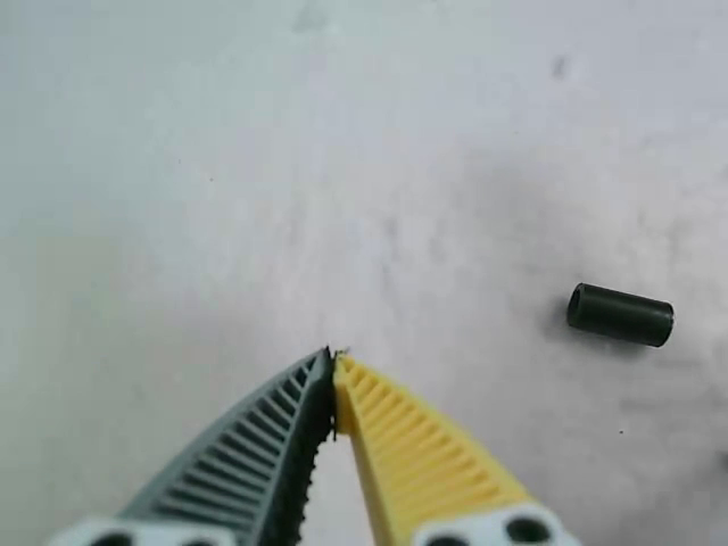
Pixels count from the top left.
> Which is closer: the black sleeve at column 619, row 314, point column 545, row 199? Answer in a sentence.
The nearer to the camera, of the black sleeve at column 619, row 314 and point column 545, row 199, is the black sleeve at column 619, row 314.
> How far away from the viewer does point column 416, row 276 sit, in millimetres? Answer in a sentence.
In camera coordinates, point column 416, row 276 has a depth of 244 mm.
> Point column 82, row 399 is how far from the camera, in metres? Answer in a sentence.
Seen from the camera, point column 82, row 399 lies at a depth of 0.232 m.
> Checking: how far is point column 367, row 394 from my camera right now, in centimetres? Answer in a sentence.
Relative to the camera, point column 367, row 394 sits at a depth of 12.1 cm.
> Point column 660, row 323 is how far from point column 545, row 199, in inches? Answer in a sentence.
Point column 545, row 199 and point column 660, row 323 are 3.2 in apart.
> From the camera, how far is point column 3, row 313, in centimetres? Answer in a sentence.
The depth of point column 3, row 313 is 25.6 cm.
